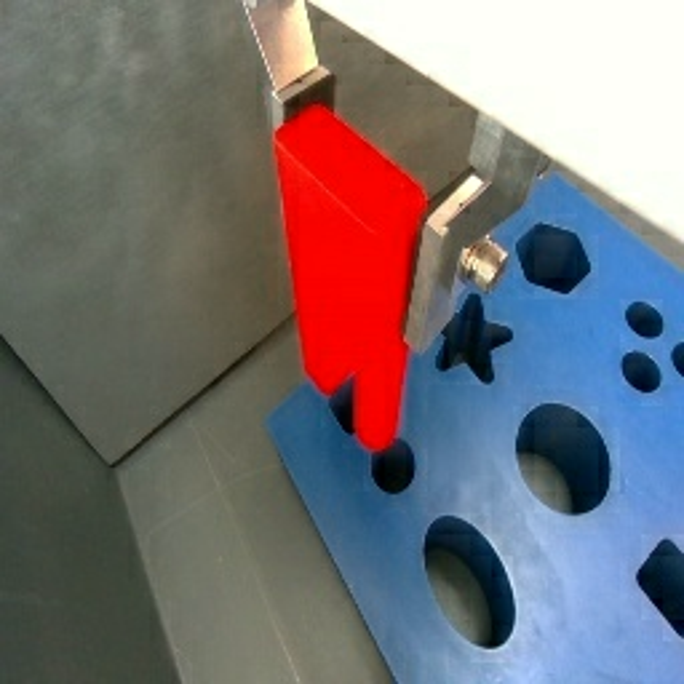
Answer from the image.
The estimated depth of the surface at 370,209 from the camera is 11.5 centimetres.
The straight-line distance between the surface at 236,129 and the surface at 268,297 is 8.9 centimetres.
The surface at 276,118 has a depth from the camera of 14.0 centimetres.
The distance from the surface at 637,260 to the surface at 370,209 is 21.2 centimetres.
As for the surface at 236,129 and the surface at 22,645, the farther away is the surface at 236,129.
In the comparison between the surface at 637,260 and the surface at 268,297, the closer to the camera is the surface at 637,260.
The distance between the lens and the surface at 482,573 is 21.7 centimetres.
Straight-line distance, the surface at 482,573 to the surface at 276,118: 19.1 centimetres.
